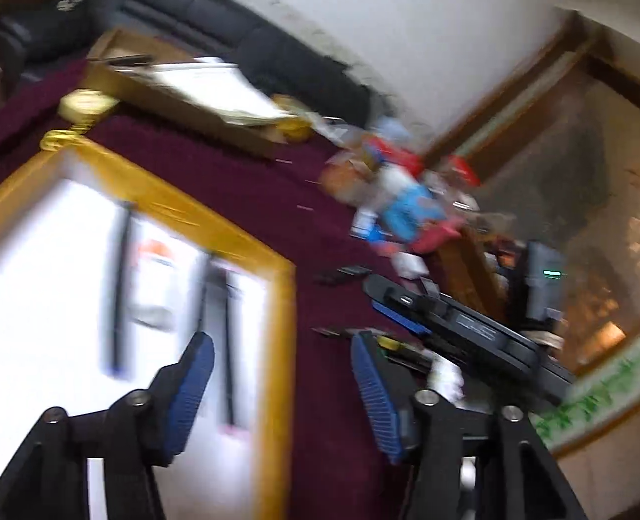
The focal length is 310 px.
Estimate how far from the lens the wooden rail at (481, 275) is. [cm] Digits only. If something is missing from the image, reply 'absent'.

116.4

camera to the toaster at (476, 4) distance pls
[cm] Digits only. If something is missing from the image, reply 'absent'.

absent

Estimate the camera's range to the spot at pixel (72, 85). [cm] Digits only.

22.6

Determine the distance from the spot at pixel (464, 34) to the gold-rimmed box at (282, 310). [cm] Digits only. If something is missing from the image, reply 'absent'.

201.4

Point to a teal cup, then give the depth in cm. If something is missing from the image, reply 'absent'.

absent

